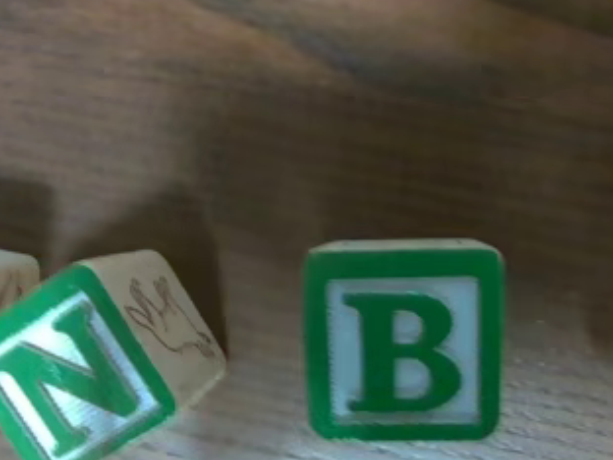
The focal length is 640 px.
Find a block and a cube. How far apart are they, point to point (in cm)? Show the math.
Block: at (401, 295), depth ≈ 9.6 cm
Cube: at (87, 364), depth ≈ 10.3 cm
Difference in the image plane ≈ 5.1 cm
Depth difference = 10.3 − 9.6 = 0.7 cm
Straight-line distance = √(difference in the image plane² + depth difference²) = √(5.1² + 0.7²) = 5.1 cm
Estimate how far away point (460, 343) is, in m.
0.097
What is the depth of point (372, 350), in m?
0.098
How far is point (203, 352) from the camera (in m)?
0.122
